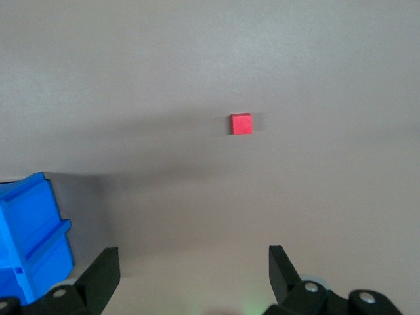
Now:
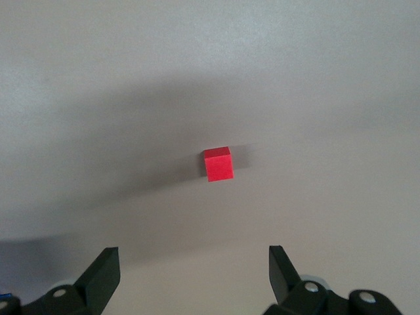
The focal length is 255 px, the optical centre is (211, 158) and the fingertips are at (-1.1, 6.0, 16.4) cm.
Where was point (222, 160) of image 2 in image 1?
[245, 118]
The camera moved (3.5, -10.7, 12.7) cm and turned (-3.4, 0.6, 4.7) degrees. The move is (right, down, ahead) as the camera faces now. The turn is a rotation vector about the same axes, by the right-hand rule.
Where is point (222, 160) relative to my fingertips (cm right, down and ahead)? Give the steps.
Same point in image 1: (245, 118)
Lens distortion: small
Corrected for the turn = (245, 118) rotated by (3.4, -0.6, -4.7) degrees = (239, 100)
Parallax in y = 100 - 160 = -60 px
Pixels from centre = 100 - 158 = -58 px
Depth = (focal length * move down - pixels from centre * move ahead) / parallax = (255 * (-10.7) - (-58) * 12.7) / (-60) = (-2728.5 - (-736.6)) / (-60) = -1991.9 / (-60) = 33.2 cm
Right of the camera = (x - centre x) * depth / focal length = (222 - 211) * 33.2 / 255 = 1.4 cm
Down from the camera = (y - centre y) * depth / focal length = (160 - 158) * 33.2 / 255 = 0.3 cm
From the fingertips = (right, down, depth) - fingertips = (1.4, 0.3, 33.2) - (-1.1, 6.0, 16.4) = (2.5, -5.7, 16.8) cm
Would the fingertips close on that exact spot? no
